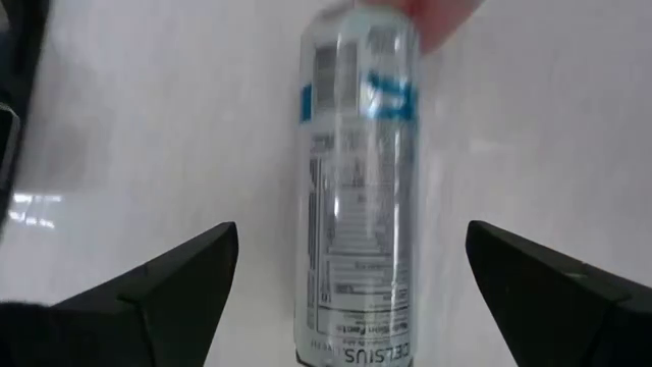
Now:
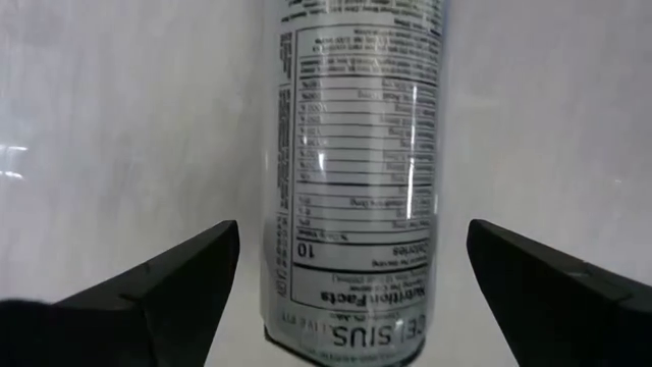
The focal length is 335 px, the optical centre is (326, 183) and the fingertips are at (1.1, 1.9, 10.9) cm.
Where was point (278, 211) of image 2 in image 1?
[308, 270]
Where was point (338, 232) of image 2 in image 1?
[347, 285]
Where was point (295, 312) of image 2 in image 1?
[320, 340]
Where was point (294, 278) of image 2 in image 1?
[319, 316]
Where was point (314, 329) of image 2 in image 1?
[332, 351]
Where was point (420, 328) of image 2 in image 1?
[405, 352]
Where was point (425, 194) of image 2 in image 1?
[404, 259]
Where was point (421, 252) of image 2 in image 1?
[402, 298]
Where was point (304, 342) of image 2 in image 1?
[324, 360]
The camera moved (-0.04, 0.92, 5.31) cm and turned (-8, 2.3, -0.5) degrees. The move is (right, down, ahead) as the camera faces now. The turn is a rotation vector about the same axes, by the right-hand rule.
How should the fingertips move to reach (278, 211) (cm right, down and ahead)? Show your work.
In image 1: (308, 270)
Lens distortion: small
Corrected for the turn = (308, 270) rotated by (8, -2.3, 0.5) degrees = (295, 221)
Shift in x = 295 − 278 = 17 px
Pixels from centre = 295 − 326 = -31 px
Depth = (focal length × move right − pixels from centre × move ahead) ÷ shift = (335 × (-0.04) − (-31) × 5.31) ÷ 17 = (-13.4 − (-164.61)) ÷ 17 = 151.21 ÷ 17 = 8.9 cm
Right of the camera = (x − centre x) × depth ÷ focal length = (278 − 326) × 8.9 ÷ 335 = -1.3 cm
Down from the camera = (y − centre y) × depth ÷ focal length = (211 − 183) × 8.9 ÷ 335 = 0.7 cm
From the fingertips = (right, down, depth) − fingertips = (-1.3, 0.7, 8.9) − (1.1, 1.9, 10.9) = (-2.4, -1.2, -2.0) cm
Between the fingers? maybe
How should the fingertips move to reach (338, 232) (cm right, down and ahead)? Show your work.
In image 1: (347, 285)
Lens distortion: small
Corrected for the turn = (347, 285) rotated by (8, -2.3, 0.5) degrees = (332, 236)
Shift in x = 332 − 338 = -6 px, too small to triangulate
Depth ≈ 8.5 cm
Right of the camera = (x − centre x) × depth ÷ focal length = (338 − 326) × 8.5 ÷ 335 = 0.3 cm
Down from the camera = (y − centre y) × depth ÷ focal length = (232 − 183) × 8.5 ÷ 335 = 1.2 cm
From the fingertips = (right, down, depth) − fingertips = (0.3, 1.2, 8.5) − (1.1, 1.9, 10.9) = (-0.8, -0.7, -2.4) cm
Between the fingers? maybe
